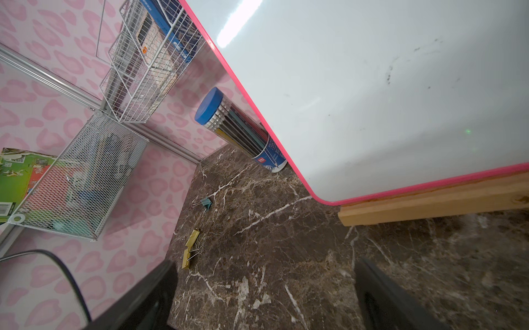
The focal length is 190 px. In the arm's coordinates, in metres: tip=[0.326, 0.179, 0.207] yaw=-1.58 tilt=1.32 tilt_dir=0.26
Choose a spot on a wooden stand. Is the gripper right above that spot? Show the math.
Wooden stand: at (447, 201)
Spot straight below the gripper: (392, 311)
Error right in the picture ≈ 0.088 m
Error up in the picture ≈ 0.060 m
Picture right, in the arm's axes = (cos(yaw), sin(yaw)) = (cos(-1.58), sin(-1.58)) = (-0.009, -1.000)
Picture up, in the arm's axes = (-sin(yaw), cos(yaw)) = (1.000, -0.009)
Move = error right * picture right + error up * picture up = 0.088 * (-0.009, -1.000) + 0.060 * (1.000, -0.009) = (0.059, -0.089) m
Target = tip + move = (0.326, 0.179) + (0.059, -0.089) = (0.385, 0.090) m
Length of the move = sqrt(0.059^2 + (-0.089)^2) = 0.107 m
Lined up (within 0.02 m)? 0.107 >= 0.02, so no
